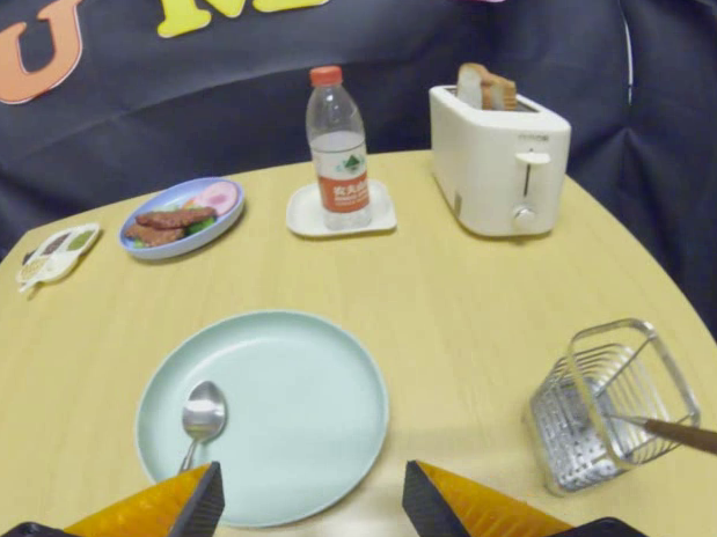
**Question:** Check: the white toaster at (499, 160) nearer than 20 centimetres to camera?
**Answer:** nope

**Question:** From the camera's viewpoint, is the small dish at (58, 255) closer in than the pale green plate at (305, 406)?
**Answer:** nope

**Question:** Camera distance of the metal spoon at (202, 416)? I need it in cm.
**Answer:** 26.5

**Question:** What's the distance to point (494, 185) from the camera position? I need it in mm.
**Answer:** 381

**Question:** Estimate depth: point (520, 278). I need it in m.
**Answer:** 0.384

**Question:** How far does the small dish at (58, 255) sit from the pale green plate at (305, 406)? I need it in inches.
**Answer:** 21.2

